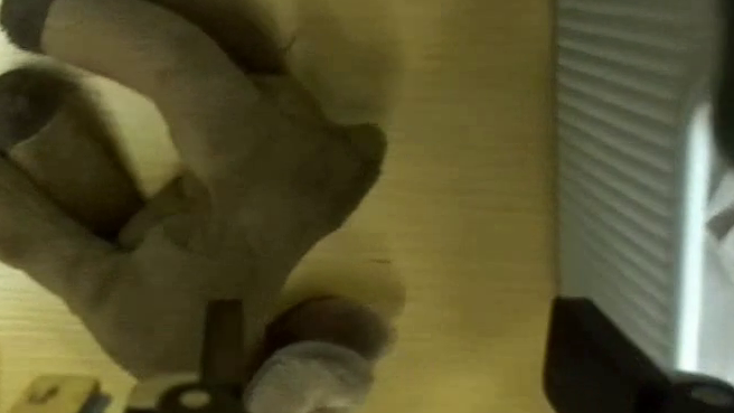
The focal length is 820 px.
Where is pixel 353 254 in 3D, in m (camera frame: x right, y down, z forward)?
(-0.006, 0.018, 0.308)

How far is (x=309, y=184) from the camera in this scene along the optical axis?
24.1 cm

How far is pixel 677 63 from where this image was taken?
0.214 metres

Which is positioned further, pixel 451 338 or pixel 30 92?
pixel 451 338

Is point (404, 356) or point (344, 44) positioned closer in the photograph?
point (344, 44)

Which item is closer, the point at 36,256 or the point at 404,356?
the point at 36,256

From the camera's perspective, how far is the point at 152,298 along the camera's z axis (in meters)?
0.239

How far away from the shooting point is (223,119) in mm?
229

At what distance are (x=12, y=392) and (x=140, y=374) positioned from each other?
0.086m

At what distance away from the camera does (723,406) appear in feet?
0.387

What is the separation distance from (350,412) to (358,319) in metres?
0.038

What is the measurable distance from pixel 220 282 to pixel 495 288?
0.403ft

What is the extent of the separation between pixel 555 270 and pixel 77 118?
185 millimetres

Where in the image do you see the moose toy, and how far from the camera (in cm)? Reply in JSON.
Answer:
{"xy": [229, 194], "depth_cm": 23.4}

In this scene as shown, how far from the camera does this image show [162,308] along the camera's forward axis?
0.239 meters

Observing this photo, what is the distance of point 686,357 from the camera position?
0.221m

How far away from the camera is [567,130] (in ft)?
0.969

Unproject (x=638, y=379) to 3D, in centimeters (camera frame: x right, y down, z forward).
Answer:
(4.0, 2.6, 12.7)
